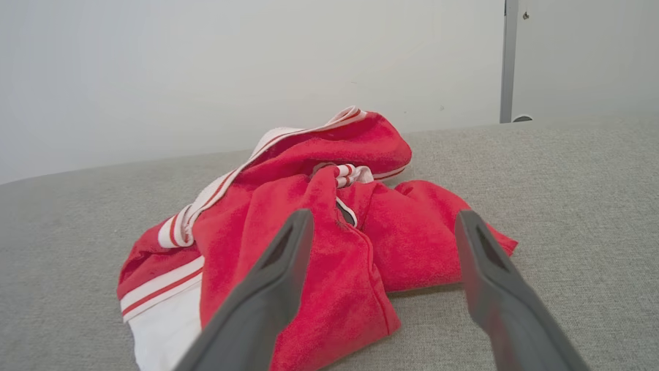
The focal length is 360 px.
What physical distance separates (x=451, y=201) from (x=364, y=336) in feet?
0.350

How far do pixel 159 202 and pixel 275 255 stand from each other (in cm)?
34.3

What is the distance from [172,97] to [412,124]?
40.6 cm

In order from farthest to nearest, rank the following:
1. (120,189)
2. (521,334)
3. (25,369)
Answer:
(120,189) > (25,369) > (521,334)

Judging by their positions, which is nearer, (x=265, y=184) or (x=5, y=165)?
(x=265, y=184)

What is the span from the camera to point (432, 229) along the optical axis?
20.4cm

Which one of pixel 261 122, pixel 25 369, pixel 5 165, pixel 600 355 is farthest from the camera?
pixel 5 165

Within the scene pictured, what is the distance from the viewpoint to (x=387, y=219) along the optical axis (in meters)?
0.219

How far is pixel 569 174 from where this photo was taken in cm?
28.2

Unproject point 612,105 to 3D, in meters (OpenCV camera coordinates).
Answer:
(0.494, -0.139, 0.560)

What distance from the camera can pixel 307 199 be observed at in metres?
0.206

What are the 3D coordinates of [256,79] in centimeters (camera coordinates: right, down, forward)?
(-11.8, -17.3, 59.8)

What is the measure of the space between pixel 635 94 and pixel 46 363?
2.661ft

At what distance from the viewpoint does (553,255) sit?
0.716ft

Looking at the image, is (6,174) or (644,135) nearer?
(644,135)

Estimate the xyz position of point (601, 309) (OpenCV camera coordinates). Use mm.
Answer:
(149, 69, 184)

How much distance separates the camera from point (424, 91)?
22.32 inches

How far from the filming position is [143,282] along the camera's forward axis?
254 millimetres

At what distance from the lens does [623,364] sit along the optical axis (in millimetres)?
162

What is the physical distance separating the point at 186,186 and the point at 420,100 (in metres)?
0.371

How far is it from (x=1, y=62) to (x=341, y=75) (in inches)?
22.77

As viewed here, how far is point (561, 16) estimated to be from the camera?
1.667 feet
